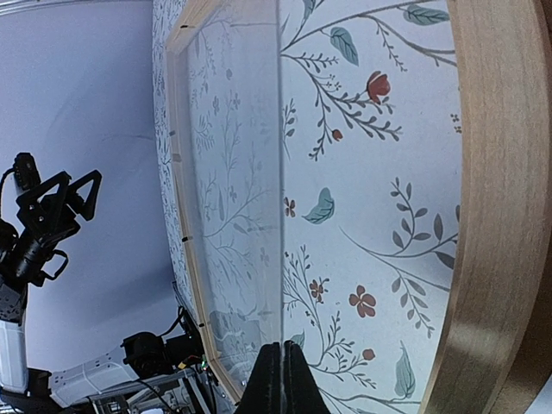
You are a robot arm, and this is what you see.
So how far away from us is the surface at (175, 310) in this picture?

28.0in.

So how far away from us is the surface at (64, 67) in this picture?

18.8in.

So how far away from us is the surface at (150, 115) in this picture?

23.7in.

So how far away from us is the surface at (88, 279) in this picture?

22.9in.

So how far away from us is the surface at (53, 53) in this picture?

17.9in.

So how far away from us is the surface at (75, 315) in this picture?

22.7in.

